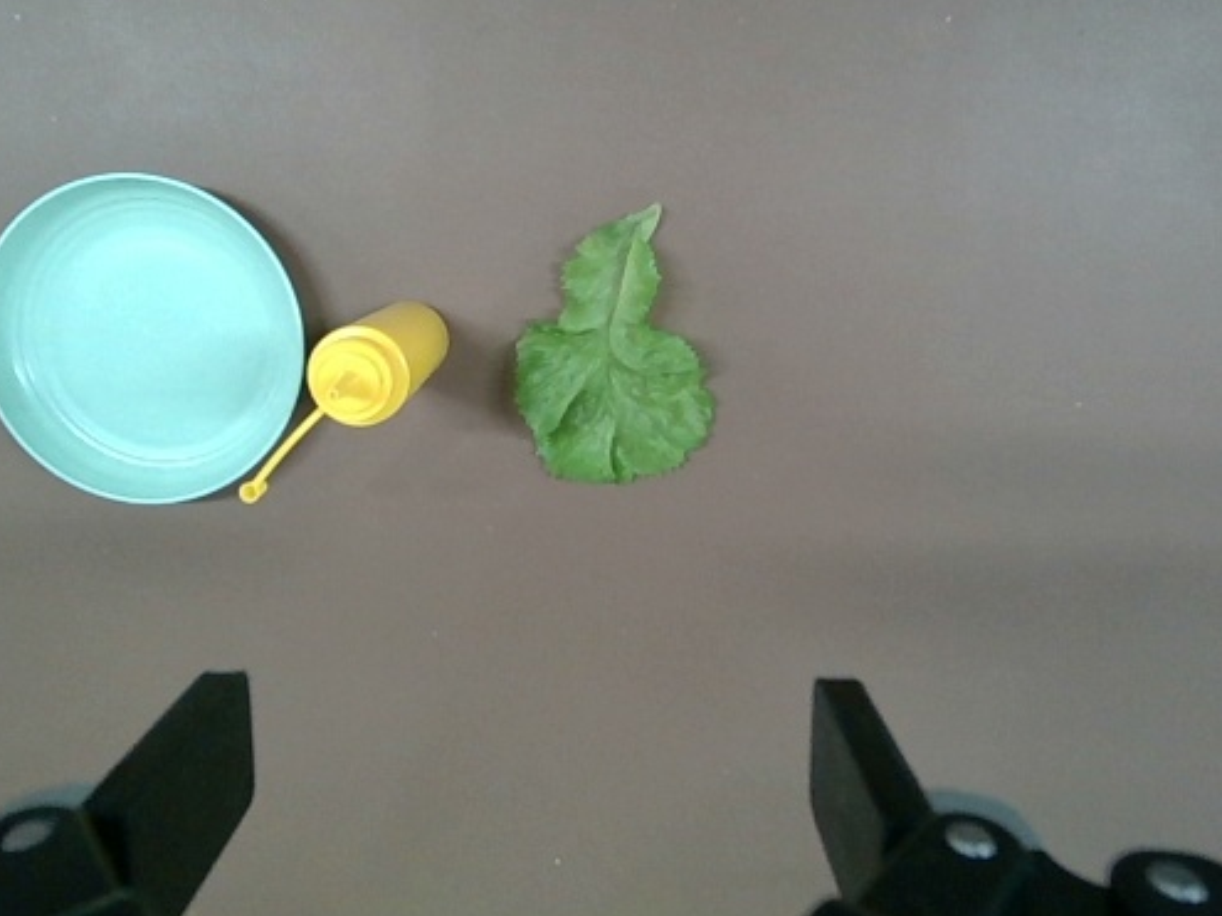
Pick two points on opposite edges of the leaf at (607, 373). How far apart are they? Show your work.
Physical size: about 14.0 cm
Edges: (574, 256), (637, 477)
Apparent size = sqrt((637 - 574)^2 + (477 - 256)^2) = 230 px
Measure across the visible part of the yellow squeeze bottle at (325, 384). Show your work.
Physical size: about 3.7 cm
Edges: (309, 358), (353, 427)
Apparent size = sqrt((353 - 309)^2 + (427 - 358)^2) = 82 px
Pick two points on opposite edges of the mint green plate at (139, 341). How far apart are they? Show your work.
Physical size: about 19.7 cm
Edges: (138, 176), (138, 502)
Apparent size = 502 - 176 = 326 px
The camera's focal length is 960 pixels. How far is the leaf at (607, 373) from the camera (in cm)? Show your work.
Depth = focal length * physical size / apparent size = 960 * 14.0 / 230 = 58.4 cm
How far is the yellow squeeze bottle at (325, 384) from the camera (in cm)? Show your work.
Depth = focal length * physical size / apparent size = 960 * 3.7 / 82 = 43.3 cm
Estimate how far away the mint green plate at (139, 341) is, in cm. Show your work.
Depth = focal length * physical size / apparent size = 960 * 19.7 / 326 = 58.0 cm
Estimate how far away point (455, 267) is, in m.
0.58
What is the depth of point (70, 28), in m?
0.56
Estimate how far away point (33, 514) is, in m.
0.61
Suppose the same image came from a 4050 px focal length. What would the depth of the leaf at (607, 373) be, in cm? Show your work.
Depth = focal length * physical size / apparent size = 4050 * 14.0 / 230 = 246.5 cm
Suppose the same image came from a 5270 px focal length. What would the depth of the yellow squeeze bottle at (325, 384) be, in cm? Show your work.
Depth = focal length * physical size / apparent size = 5270 * 3.7 / 82 = 237.8 cm
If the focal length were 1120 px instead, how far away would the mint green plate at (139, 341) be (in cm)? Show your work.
Depth = focal length * physical size / apparent size = 1120 * 19.7 / 326 = 67.7 cm
